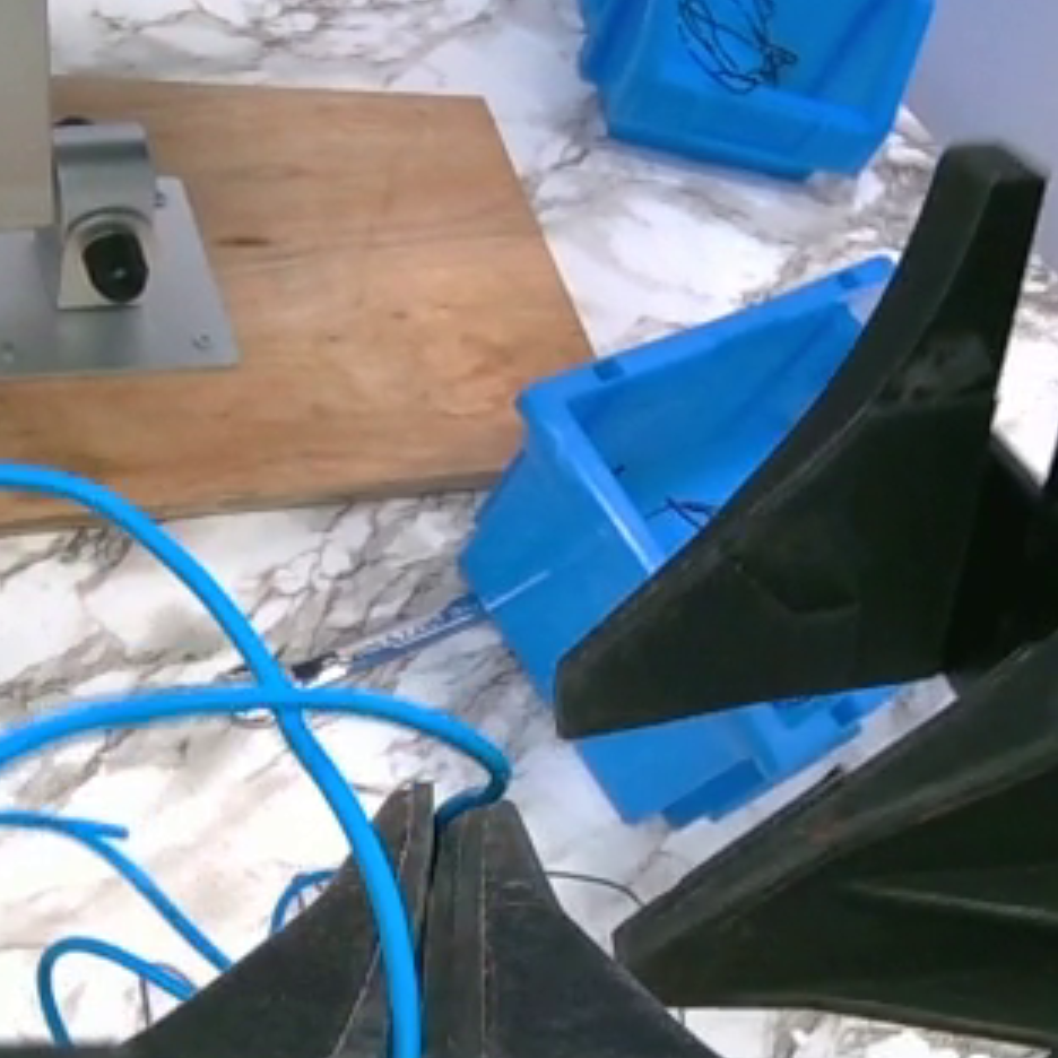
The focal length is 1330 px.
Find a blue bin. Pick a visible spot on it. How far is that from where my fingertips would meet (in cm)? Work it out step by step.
Where the fingertips would meet: pixel (454, 831), depth: about 14.9 cm
Blue bin: pixel (754, 38), depth: about 79.5 cm
Forward = object depth - fingertip depth = 79.5 - 14.9 = 64.6 cm
Right of the fingertips: about 15.3 cm
Down from the fingertips: about -39.5 cm
Straight-line distance = sqrt(forward^2 + right^2 + down^2) = sqrt(64.6^2 + 15.3^2 + (-39.5)^2) = 77.2 cm
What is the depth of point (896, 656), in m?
0.256
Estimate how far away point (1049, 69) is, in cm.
78.2
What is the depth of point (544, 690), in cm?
52.4
